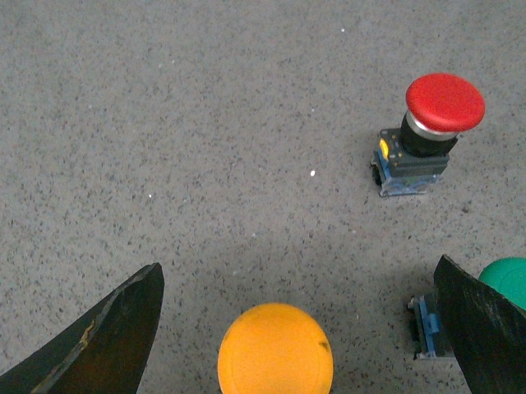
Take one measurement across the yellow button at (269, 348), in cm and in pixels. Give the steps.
Actual span ≈ 3.6 cm
Opposite edges: (220, 348), (329, 348)
Apparent span = 329 - 220 = 109 px
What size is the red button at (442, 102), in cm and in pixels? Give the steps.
Actual span ≈ 3.7 cm
Opposite edges: (407, 102), (483, 102)
Apparent span = 483 - 407 = 76 px
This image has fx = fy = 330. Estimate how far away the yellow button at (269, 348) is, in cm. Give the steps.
Depth = focal length * actual span / apparent span = 330 * 3.6 / 109 = 10.9 cm
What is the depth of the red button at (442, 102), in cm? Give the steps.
Depth = focal length * actual span / apparent span = 330 * 3.7 / 76 = 16.1 cm
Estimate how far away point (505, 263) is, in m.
0.12
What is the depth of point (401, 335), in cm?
17.9
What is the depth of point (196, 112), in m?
0.27
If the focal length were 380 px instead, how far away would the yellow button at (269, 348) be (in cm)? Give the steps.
Depth = focal length * actual span / apparent span = 380 * 3.6 / 109 = 12.6 cm
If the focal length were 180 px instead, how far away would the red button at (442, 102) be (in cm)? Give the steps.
Depth = focal length * actual span / apparent span = 180 * 3.7 / 76 = 8.8 cm
